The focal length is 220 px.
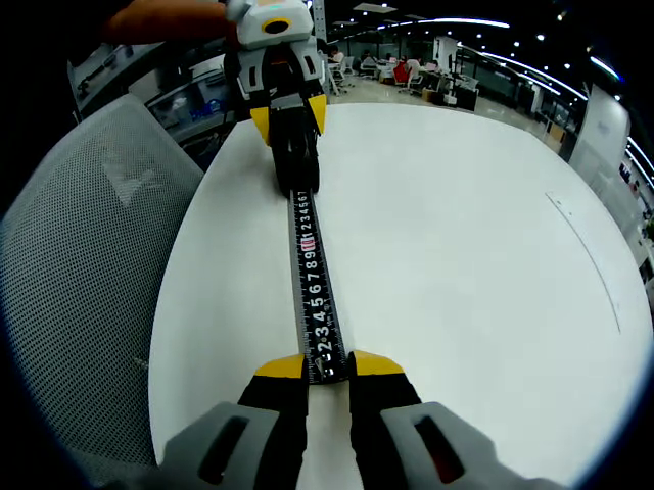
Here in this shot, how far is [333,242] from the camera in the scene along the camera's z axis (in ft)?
0.600

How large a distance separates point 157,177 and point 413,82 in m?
5.064

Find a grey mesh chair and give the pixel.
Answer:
(83, 265)

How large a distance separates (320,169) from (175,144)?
23.3 centimetres

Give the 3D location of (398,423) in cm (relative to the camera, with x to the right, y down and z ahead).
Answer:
(2.1, 5.3, 4.9)

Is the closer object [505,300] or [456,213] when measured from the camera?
[505,300]

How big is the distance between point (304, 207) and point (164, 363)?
0.185m

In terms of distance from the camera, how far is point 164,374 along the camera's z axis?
0.111 m

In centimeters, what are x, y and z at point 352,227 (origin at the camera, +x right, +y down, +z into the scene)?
(1.9, -2.3, 19.3)

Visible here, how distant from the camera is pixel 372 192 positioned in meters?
0.223

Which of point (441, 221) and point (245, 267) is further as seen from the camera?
point (441, 221)

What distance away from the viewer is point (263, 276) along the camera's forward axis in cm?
16.5

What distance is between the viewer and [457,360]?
0.114 meters

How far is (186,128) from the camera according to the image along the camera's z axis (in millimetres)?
791

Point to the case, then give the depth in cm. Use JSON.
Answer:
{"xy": [295, 157], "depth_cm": 19.0}

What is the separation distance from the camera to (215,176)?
0.915 ft

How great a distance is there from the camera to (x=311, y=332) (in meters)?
0.120

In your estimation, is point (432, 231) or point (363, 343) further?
point (432, 231)

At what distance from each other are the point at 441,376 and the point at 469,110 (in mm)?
4953
